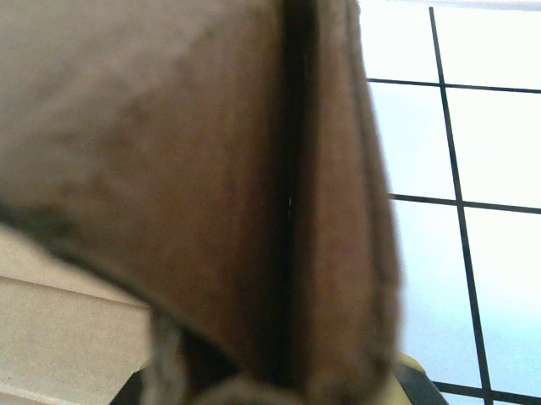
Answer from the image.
The spot at (428, 22) or the spot at (472, 362): which one is farther away from the camera?
Answer: The spot at (428, 22)
Estimate the camera's range to the spot at (380, 35).
Answer: Around 0.273 m
What's the depth to the spot at (56, 305)?
Answer: Around 0.178 m
